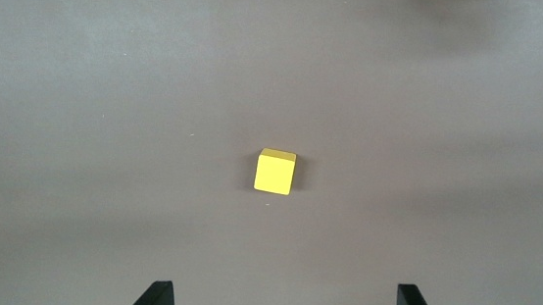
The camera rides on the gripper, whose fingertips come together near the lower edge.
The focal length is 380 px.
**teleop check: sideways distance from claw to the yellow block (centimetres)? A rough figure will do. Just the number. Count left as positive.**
4

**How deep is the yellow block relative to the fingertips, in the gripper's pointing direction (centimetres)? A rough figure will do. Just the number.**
36

